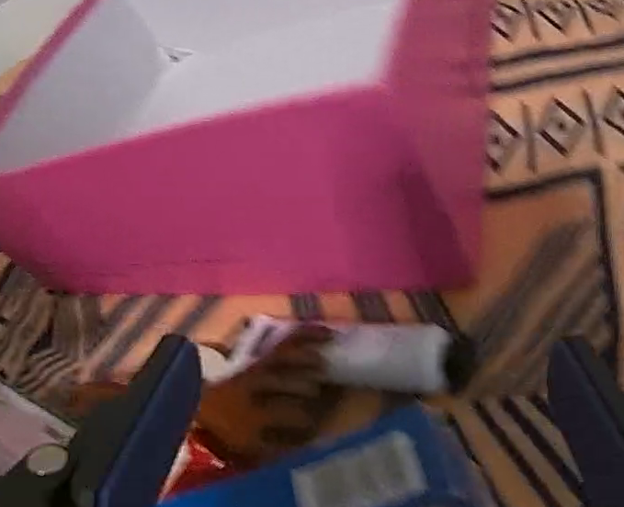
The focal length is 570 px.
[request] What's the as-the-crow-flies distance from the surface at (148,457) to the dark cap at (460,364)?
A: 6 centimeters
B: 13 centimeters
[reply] B: 13 centimeters
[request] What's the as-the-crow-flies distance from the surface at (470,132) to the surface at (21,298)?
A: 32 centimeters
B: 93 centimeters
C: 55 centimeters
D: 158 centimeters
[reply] A: 32 centimeters
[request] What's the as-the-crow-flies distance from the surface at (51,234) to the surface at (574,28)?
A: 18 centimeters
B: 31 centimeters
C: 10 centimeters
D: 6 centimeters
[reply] B: 31 centimeters
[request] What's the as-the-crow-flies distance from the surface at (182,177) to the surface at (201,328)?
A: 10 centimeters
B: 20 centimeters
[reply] A: 10 centimeters
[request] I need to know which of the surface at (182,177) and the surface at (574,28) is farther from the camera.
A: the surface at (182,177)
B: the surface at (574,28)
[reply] B: the surface at (574,28)
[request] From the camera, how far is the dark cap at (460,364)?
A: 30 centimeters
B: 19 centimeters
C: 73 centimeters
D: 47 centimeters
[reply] B: 19 centimeters
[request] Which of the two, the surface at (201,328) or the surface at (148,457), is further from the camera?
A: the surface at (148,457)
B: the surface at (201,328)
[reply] B: the surface at (201,328)
